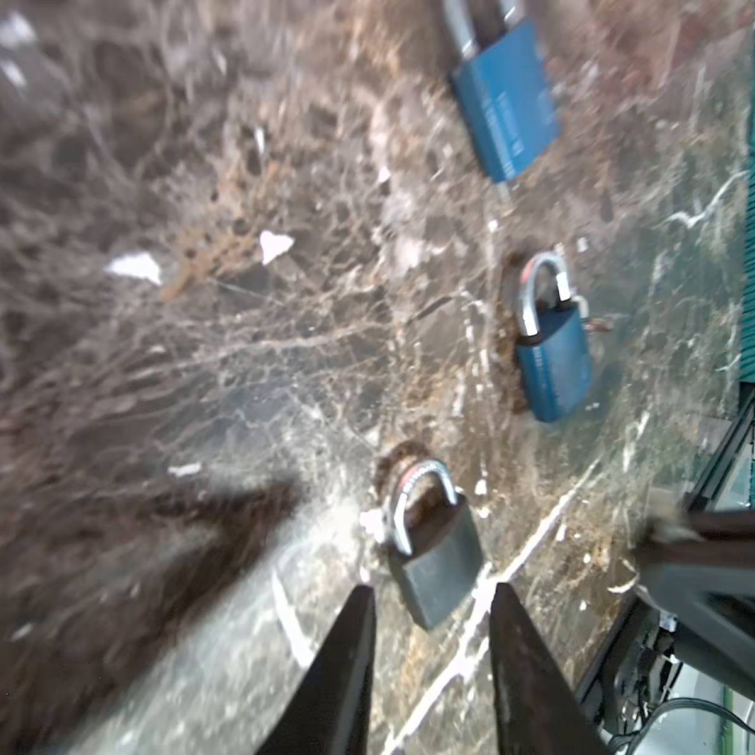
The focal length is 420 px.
Question: Does a band rising from the image's bottom edge touch the padlock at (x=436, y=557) before it touches the lock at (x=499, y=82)?
Answer: Yes

Question: If the goal is to get the lock nearer the photo's vertical midline, should I tap its left or right side?
Answer: Right

Question: In standard image coordinates, is the x value of the lock greater than half the image width?
Answer: Yes

